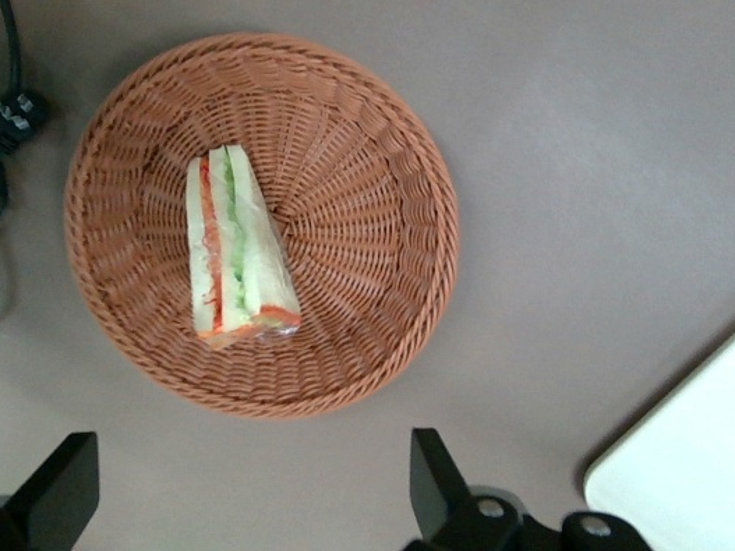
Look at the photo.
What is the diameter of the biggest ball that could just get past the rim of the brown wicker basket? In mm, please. 274
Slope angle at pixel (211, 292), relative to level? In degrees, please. 43
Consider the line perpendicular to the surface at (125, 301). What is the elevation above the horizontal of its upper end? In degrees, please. 31
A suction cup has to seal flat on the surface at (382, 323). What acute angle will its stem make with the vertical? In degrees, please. 64
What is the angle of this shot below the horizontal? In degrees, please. 70
